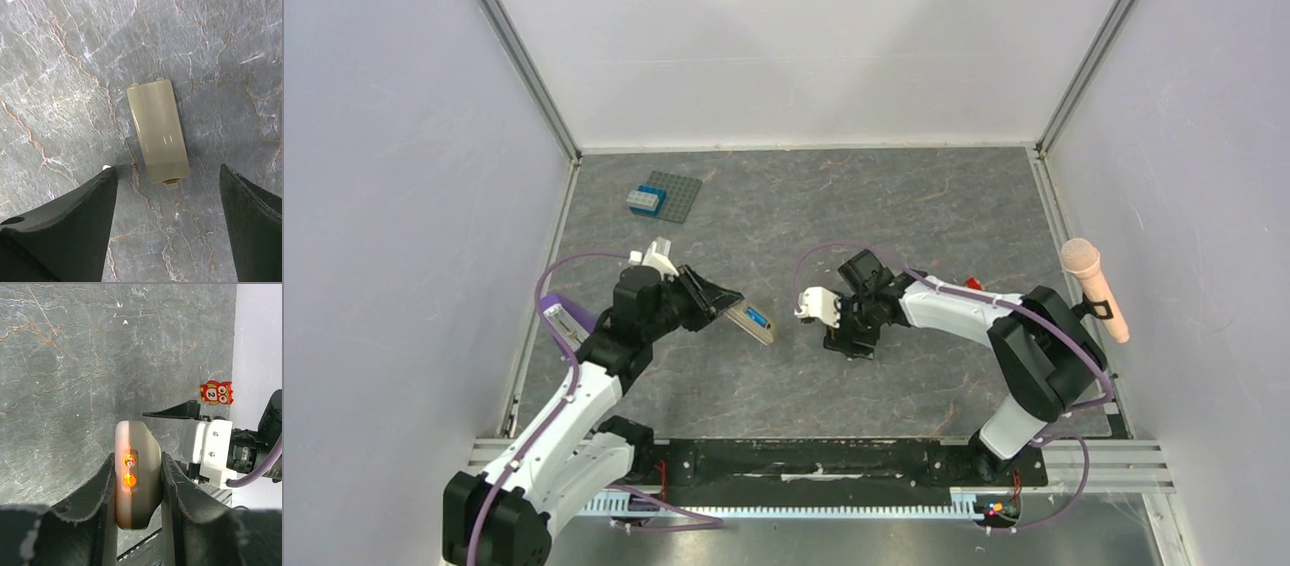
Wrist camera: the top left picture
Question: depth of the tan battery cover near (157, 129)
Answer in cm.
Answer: around 13.8 centimeters

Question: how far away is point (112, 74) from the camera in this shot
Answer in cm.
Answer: around 13.3 centimeters

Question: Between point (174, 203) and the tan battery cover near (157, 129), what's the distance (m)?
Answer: around 0.055 meters

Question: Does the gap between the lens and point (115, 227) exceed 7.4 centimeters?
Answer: yep

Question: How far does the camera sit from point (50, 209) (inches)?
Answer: around 3.4 inches

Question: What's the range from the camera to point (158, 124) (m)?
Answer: around 0.137 meters

